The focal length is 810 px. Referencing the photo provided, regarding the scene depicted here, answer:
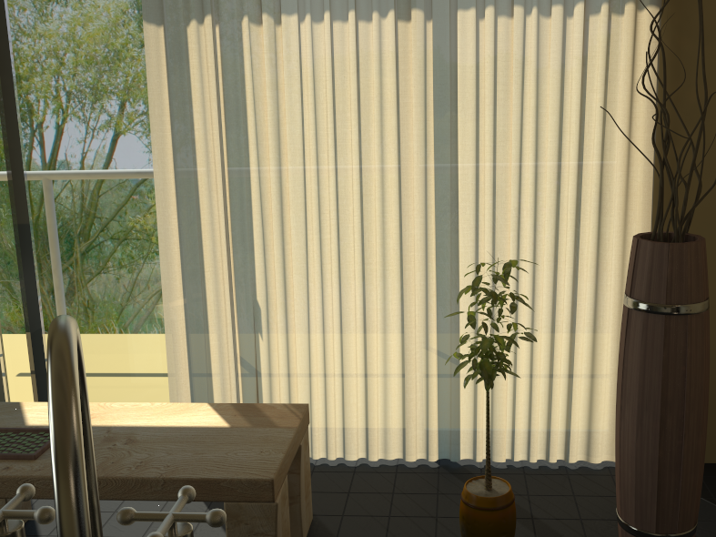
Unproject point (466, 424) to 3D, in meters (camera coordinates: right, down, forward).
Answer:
(0.40, 0.58, 2.98)

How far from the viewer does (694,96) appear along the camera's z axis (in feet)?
8.72

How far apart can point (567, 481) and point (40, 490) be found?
1.72 m

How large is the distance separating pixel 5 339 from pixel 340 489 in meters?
1.52

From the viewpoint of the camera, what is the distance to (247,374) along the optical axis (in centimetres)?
302

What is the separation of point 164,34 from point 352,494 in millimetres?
1716

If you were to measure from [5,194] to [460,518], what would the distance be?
7.00ft

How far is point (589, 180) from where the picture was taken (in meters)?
2.72

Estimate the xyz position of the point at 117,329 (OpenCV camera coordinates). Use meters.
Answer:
(-0.96, 0.24, 3.27)

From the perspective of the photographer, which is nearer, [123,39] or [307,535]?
[307,535]

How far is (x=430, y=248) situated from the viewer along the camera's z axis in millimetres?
2826

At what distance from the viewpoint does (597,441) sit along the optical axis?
2.91m

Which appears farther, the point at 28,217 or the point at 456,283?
the point at 28,217

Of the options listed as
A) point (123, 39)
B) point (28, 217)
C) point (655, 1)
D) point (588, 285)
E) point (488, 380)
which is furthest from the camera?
point (28, 217)

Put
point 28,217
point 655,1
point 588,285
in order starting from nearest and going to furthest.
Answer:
1. point 655,1
2. point 588,285
3. point 28,217

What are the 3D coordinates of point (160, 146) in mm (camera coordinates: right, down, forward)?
(-694, -428, 2872)

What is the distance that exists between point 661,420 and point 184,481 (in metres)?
1.26

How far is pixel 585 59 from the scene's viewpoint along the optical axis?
263 cm

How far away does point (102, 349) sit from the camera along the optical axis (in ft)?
10.8

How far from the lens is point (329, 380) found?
9.78 ft

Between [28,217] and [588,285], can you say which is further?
[28,217]

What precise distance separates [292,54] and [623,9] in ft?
3.64

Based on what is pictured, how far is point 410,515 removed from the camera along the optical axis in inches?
105
